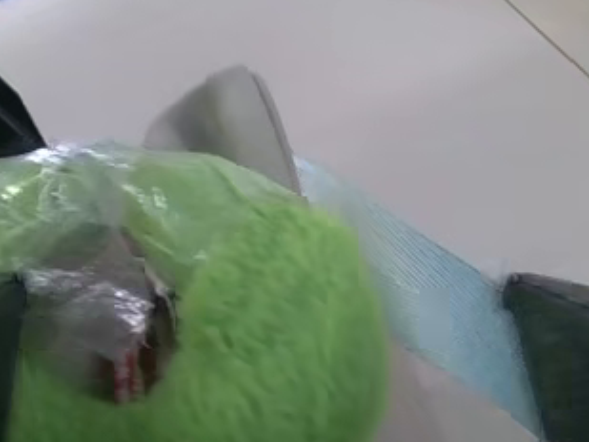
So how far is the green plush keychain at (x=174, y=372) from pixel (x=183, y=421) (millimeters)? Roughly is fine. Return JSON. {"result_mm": 6}
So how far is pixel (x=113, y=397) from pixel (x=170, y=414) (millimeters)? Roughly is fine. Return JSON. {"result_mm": 8}
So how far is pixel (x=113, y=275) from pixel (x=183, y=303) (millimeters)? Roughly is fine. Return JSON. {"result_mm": 11}
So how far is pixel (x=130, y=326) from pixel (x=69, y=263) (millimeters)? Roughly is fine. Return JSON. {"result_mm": 13}
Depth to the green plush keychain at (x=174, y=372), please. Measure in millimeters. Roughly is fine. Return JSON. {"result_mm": 94}
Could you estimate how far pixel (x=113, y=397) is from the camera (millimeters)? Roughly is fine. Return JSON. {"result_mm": 93}
